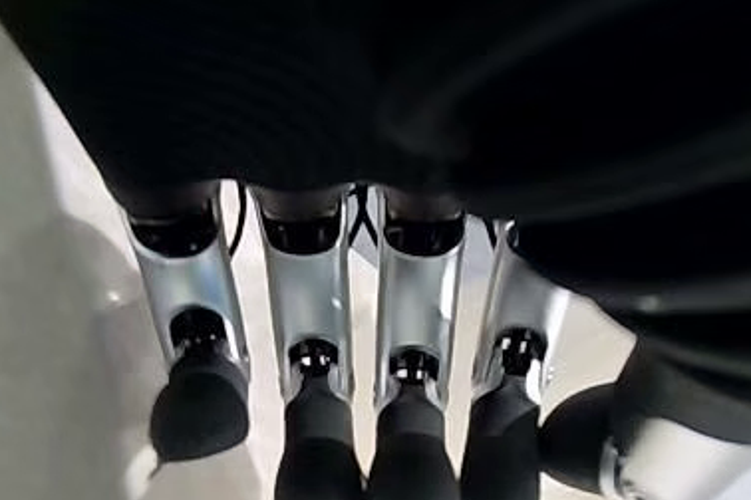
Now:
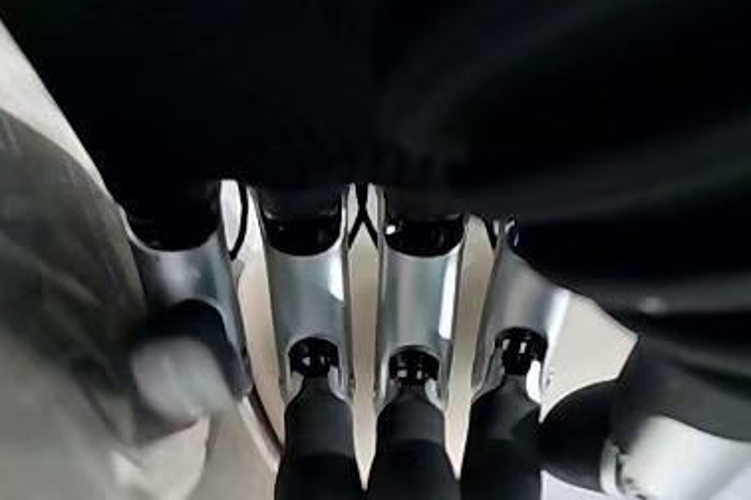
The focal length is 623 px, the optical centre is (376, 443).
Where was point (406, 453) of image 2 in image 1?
on the gripper
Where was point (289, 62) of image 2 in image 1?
on the gripper
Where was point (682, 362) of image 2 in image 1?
on the gripper
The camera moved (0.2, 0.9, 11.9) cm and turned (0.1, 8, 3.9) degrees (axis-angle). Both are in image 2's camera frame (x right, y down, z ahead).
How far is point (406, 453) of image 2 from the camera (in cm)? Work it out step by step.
Match in image 1: it moves with the camera, so can't triangulate
Depth by eye ≈ 12.1 cm
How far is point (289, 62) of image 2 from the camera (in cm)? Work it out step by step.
Match in image 1: it moves with the camera, so can't triangulate
Depth by eye ≈ 6.0 cm
